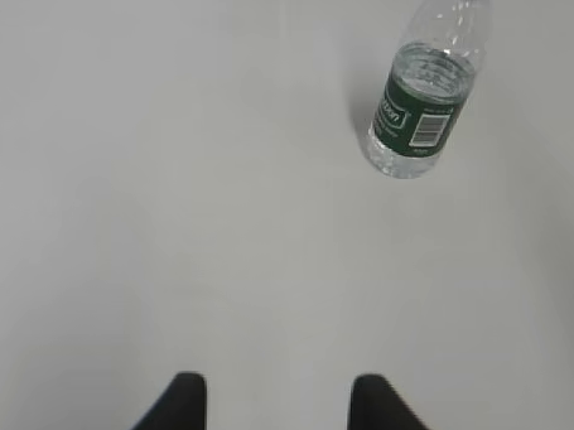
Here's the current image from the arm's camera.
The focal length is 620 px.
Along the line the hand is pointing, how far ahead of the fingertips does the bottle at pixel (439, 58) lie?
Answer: 32.6 centimetres
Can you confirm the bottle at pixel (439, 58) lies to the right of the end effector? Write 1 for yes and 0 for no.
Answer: 1
